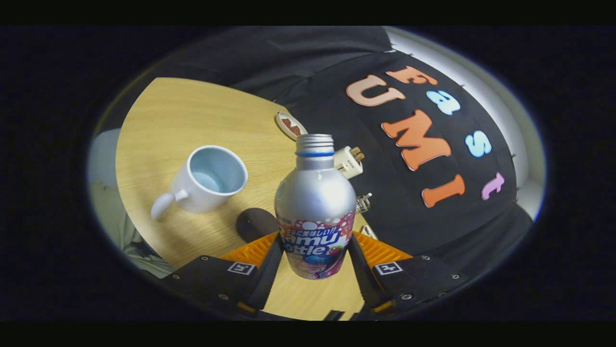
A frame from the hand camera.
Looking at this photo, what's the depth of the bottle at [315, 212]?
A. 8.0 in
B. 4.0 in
B
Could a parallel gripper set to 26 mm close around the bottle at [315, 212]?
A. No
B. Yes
A
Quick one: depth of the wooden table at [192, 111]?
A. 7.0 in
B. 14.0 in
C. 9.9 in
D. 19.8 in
C
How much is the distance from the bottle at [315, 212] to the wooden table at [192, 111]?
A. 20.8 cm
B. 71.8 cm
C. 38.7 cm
C
